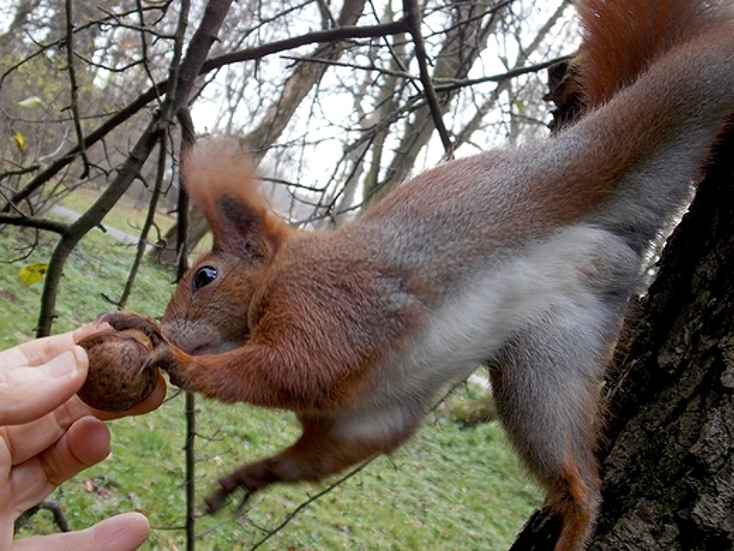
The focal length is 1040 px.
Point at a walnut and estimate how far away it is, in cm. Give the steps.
Position in the image: (117, 370)
Opposite edges: (110, 410), (126, 329)
Size in pixels = sqrt((126 - 110)^2 + (410 - 329)^2) = 83 px
Actual size ≈ 3.3 cm
Depth = focal length * actual size / size in pixels = 1040 * 3.3 / 83 = 41.3 cm
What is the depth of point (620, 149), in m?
0.447
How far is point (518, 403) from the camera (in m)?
0.453
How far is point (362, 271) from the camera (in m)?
0.455
